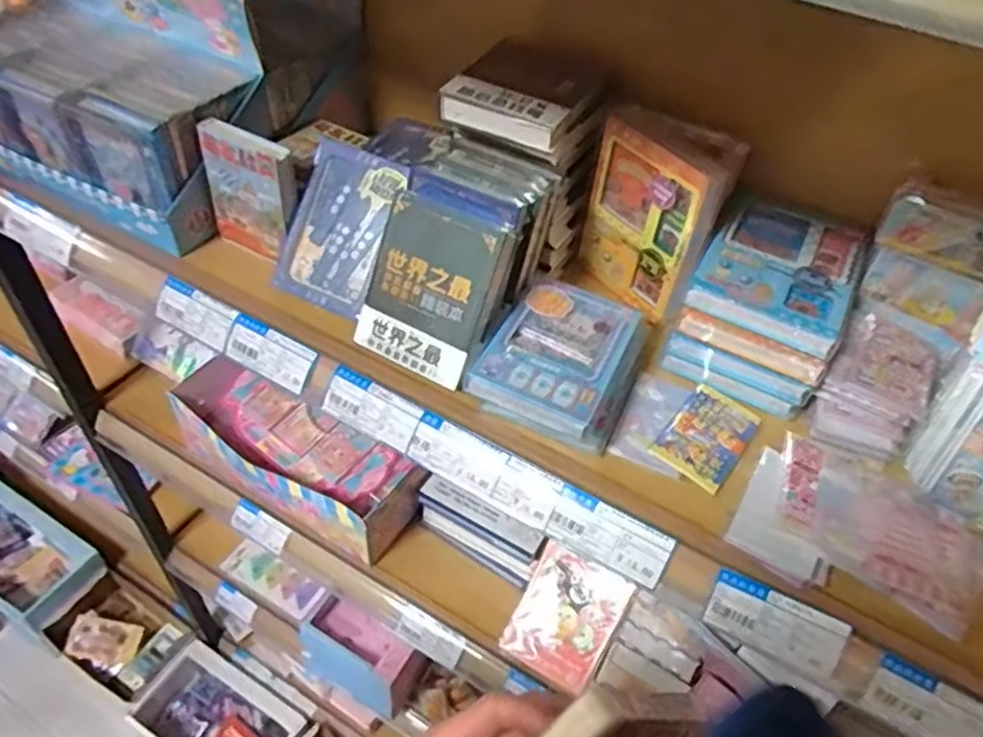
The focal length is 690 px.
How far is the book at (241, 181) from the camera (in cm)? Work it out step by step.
Opposite edges: (240, 128), (268, 259)
Real size ≈ 11.0 cm
Size in the image = √((268 − 240)² + (259 − 128)²) = 134 px
Depth = focal length × real size / size in the image = 690 × 11.0 / 134 = 56.6 cm
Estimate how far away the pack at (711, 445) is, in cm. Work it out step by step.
Opposite edges: (732, 399), (682, 475)
Real size ≈ 6.7 cm
Size in the image = √((732 − 682)² + (475 − 399)²) = 91 px
Depth = focal length × real size / size in the image = 690 × 6.7 / 91 = 50.8 cm
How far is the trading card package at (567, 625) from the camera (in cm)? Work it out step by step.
Opposite edges: (599, 564), (540, 676)
Real size ≈ 13.3 cm
Size in the image = √((599 − 540)² + (676 − 564)²) = 127 px
Depth = focal length × real size / size in the image = 690 × 13.3 / 127 = 72.3 cm
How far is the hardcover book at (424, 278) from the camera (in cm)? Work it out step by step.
Opposite edges: (467, 214), (402, 367)
Real size ≈ 12.0 cm
Size in the image = √((467 − 402)² + (367 − 214)²) = 166 px
Depth = focal length × real size / size in the image = 690 × 12.0 / 166 = 49.9 cm
